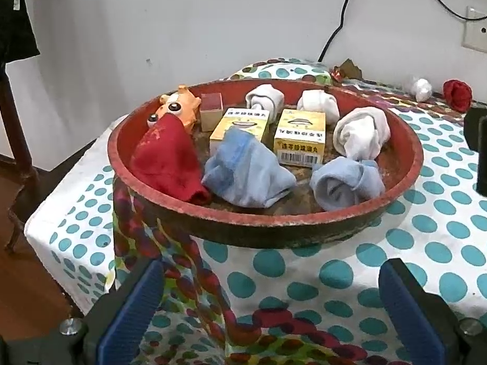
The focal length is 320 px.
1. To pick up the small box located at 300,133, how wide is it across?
About 0.051m
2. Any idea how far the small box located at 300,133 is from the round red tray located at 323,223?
About 0.147m
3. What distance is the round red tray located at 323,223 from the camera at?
About 0.205m
